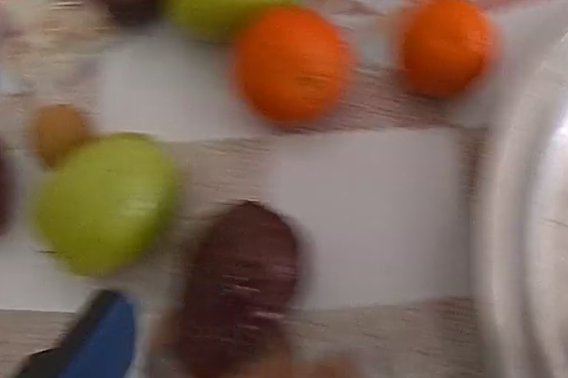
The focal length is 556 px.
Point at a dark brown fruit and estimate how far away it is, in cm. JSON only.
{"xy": [242, 287], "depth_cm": 14.9}
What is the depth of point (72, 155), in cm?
15.5
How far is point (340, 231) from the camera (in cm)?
18.6
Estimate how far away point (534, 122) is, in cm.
17.6
